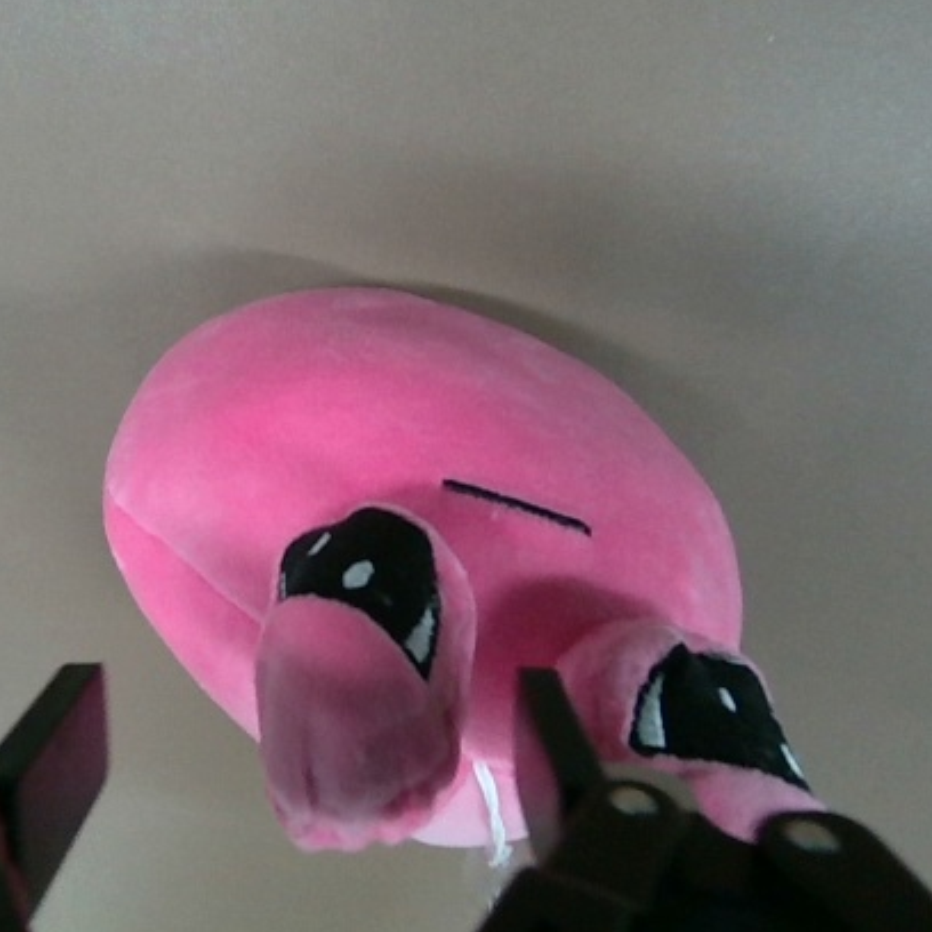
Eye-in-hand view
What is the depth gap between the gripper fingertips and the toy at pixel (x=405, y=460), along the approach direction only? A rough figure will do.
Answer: 4 cm along the approach axis.
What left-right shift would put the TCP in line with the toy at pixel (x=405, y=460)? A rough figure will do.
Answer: Looks like 2 cm right.
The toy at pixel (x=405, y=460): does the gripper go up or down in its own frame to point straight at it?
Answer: Move up.
